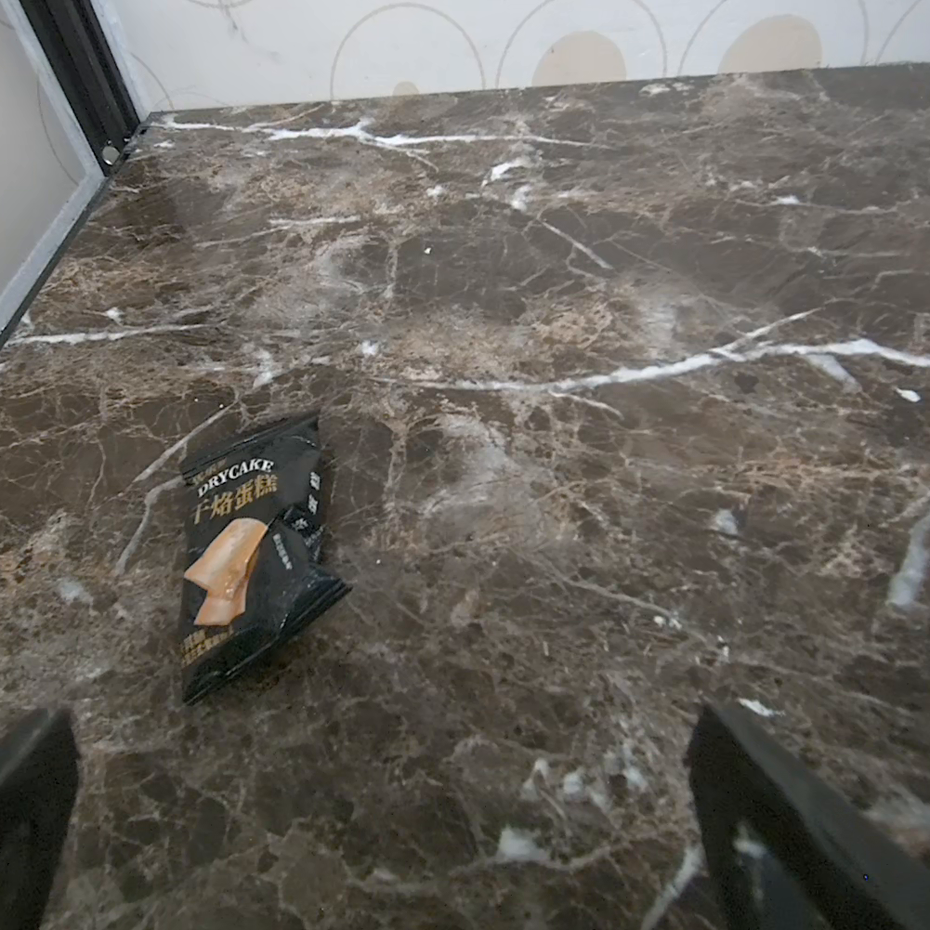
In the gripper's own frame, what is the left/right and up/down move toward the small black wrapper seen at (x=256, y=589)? 3.5 centimeters to the left; 3.6 centimeters down.
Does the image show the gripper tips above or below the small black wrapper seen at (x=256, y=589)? Below.
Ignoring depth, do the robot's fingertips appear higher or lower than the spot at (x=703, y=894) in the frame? Higher.
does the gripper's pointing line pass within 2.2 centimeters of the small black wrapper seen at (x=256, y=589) No.
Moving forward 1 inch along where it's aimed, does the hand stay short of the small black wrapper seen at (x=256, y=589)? Yes.
